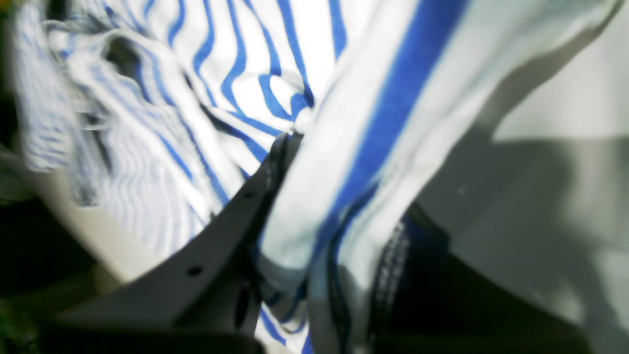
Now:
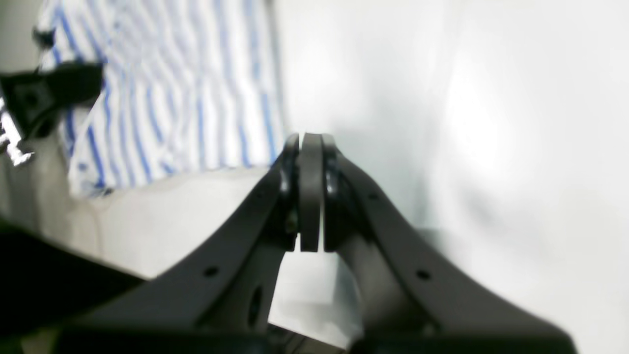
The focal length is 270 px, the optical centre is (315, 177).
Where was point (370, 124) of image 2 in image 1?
hidden
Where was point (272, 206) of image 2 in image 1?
on the gripper
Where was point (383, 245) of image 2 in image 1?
on the gripper
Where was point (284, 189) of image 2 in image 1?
on the gripper
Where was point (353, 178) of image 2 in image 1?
on the gripper
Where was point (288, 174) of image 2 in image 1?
on the gripper
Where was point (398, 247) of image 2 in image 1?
on the gripper
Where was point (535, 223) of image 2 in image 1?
out of view
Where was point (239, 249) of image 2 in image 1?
on the gripper
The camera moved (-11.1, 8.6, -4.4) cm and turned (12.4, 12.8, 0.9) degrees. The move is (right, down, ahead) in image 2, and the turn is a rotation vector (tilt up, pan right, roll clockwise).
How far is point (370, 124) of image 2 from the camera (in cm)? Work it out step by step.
Match in image 1: hidden, so can't triangulate
Depth: about 18.5 cm
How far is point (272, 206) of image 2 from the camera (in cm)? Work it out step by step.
Match in image 1: it moves with the camera, so can't triangulate
Depth: about 8.0 cm
